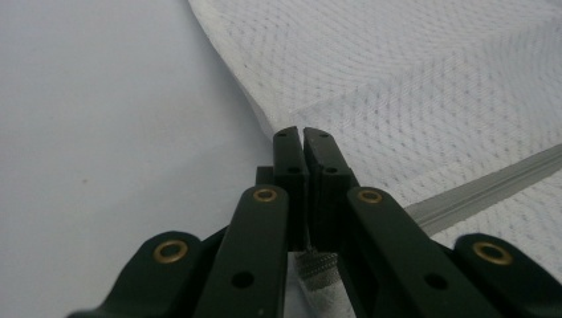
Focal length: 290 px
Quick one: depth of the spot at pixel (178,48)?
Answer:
around 0.150 meters
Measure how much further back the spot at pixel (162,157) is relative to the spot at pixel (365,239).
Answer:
around 0.059 meters
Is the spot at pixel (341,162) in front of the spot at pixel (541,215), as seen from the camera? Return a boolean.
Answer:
true
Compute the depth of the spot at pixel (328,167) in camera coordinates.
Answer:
around 0.083 meters
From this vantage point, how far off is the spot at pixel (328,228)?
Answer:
around 0.084 meters
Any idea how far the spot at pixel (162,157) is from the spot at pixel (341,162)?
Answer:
around 0.079 meters
